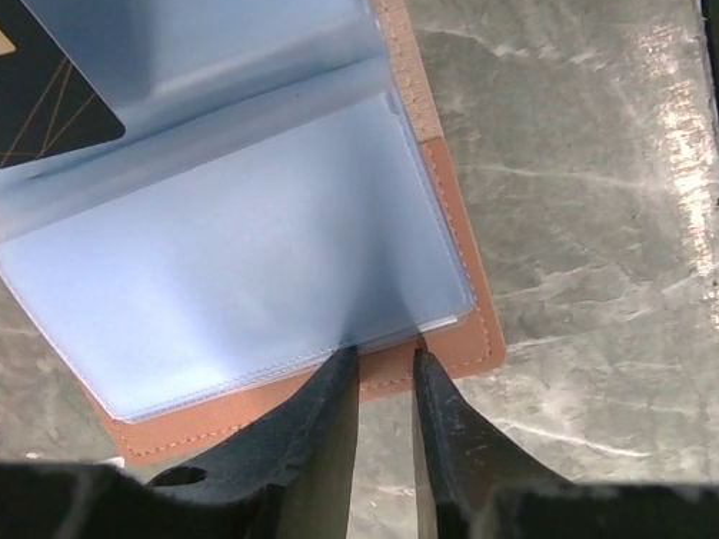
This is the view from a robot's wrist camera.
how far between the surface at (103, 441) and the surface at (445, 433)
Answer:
121mm
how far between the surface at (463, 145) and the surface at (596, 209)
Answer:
33mm
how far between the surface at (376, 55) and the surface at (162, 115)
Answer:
46mm
